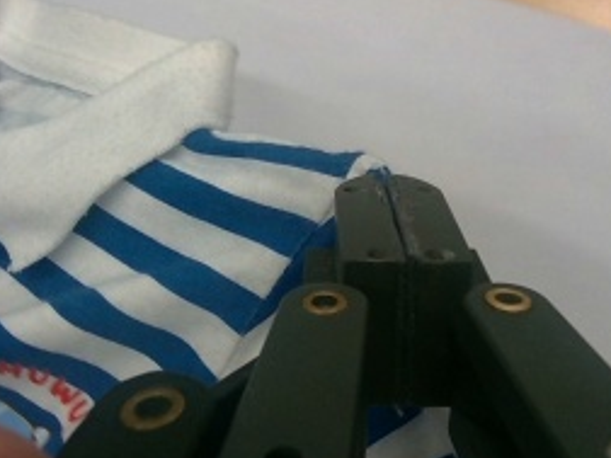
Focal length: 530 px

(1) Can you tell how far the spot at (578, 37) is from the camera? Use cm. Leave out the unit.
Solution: 21.7
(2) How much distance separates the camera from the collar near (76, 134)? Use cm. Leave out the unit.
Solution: 16.5
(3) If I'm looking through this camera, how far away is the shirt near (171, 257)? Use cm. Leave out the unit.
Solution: 16.4
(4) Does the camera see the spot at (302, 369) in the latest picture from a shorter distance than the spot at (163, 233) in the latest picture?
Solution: yes
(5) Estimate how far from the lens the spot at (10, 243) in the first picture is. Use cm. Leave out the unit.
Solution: 16.2
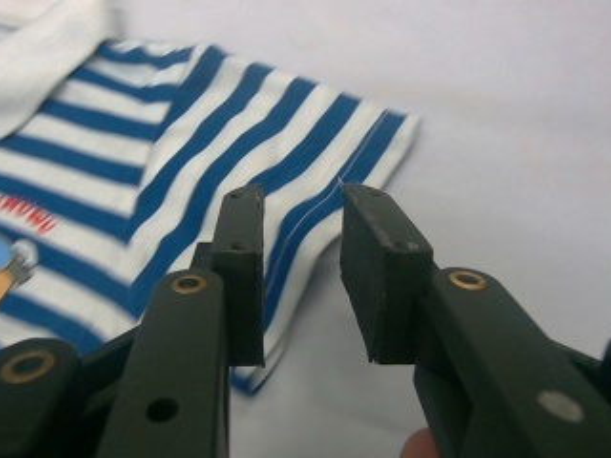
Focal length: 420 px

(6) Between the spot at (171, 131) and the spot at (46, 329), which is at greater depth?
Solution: spot at (171, 131)
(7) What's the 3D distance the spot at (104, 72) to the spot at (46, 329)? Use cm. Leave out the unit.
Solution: 11.3
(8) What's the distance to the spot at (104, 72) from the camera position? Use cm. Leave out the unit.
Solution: 17.6
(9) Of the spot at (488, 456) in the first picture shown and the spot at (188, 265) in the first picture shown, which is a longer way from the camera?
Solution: spot at (188, 265) in the first picture shown
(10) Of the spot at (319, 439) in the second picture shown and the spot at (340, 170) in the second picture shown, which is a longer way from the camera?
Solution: spot at (340, 170) in the second picture shown
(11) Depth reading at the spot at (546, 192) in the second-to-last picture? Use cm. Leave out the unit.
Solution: 18.0
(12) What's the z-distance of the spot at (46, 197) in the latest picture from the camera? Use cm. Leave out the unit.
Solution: 15.0
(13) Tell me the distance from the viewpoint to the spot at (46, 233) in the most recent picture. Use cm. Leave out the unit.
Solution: 14.3
